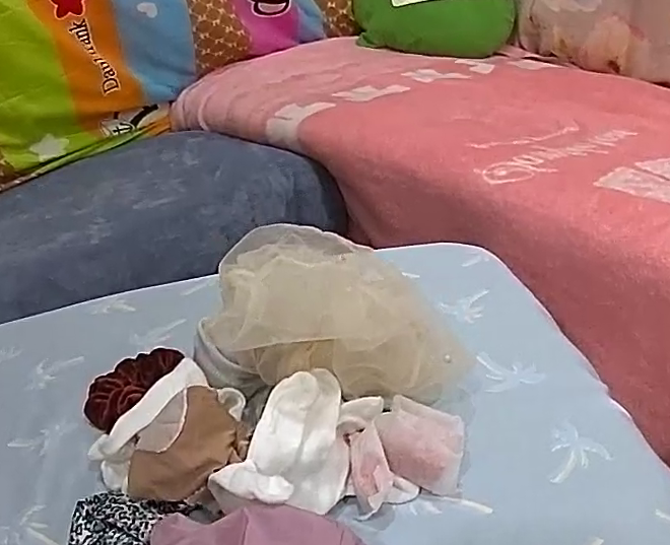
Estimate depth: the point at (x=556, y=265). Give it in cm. ~57.0 centimetres
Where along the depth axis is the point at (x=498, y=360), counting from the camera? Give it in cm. ~43.1 centimetres
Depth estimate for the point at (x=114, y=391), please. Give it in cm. ~39.8 centimetres
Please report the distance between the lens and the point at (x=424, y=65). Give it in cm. ~111.9 centimetres
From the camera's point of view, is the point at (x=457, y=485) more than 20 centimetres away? yep
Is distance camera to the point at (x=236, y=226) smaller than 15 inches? nope
